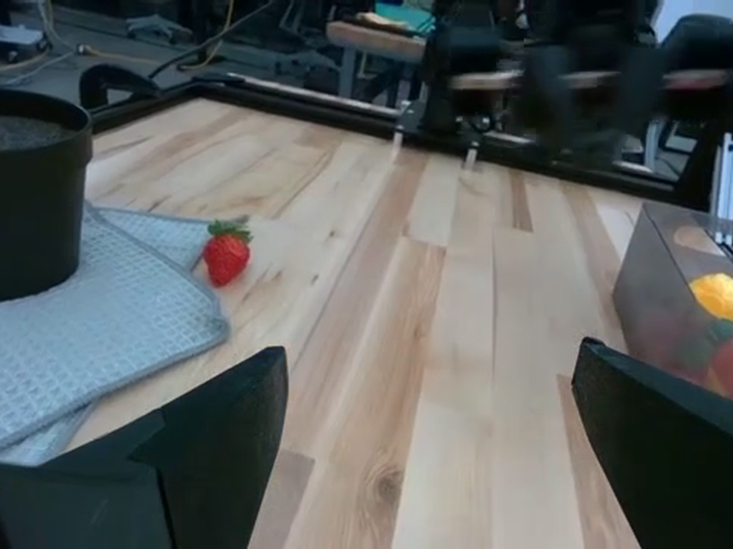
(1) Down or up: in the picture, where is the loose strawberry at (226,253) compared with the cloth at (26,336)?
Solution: up
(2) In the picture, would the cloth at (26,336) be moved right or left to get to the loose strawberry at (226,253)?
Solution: right
